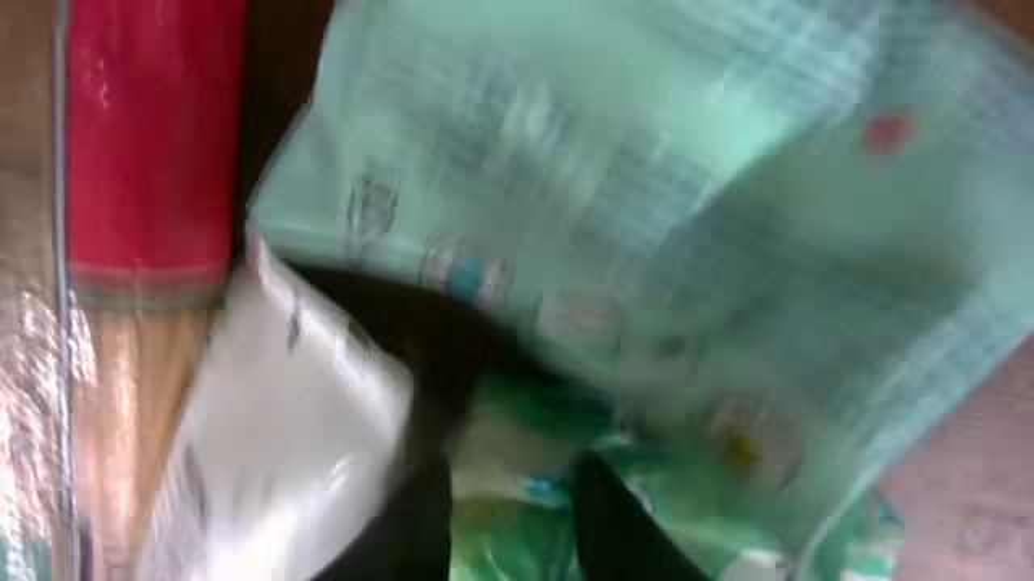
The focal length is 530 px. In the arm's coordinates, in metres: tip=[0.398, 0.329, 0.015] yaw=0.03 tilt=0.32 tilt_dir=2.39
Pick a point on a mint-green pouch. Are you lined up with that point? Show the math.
Mint-green pouch: pixel (648, 192)
Going straight down, the gripper lands at: (511, 480)
Offset right in the image ~ 0.021 m
Offset up in the image ~ 0.051 m
Image right, in the arm's axes = (cos(yaw), sin(yaw)) = (cos(0.03), sin(0.03)) = (1.000, 0.030)
Image up, in the arm's axes = (-sin(yaw), cos(yaw)) = (-0.030, 1.000)
Move = offset right * image right + offset up * image up = 0.021 * (1.000, 0.030) + 0.051 * (-0.030, 1.000) = (0.019, 0.052) m
Target = tip + move = (0.398, 0.329) + (0.019, 0.052) = (0.417, 0.381) m
Distance to move = sqrt(0.019**2 + 0.052**2) = 0.055 m
Lined up (within 0.02 m)? 0.055 >= 0.02, so no
